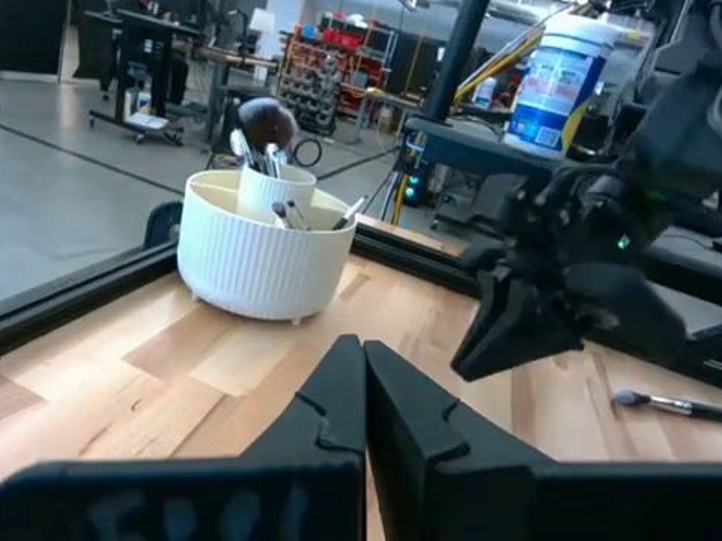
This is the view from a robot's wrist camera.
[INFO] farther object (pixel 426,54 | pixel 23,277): Pixel 426,54
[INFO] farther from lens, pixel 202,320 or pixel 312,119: Pixel 312,119
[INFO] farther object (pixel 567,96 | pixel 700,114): Pixel 567,96
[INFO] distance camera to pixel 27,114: 3.79 meters
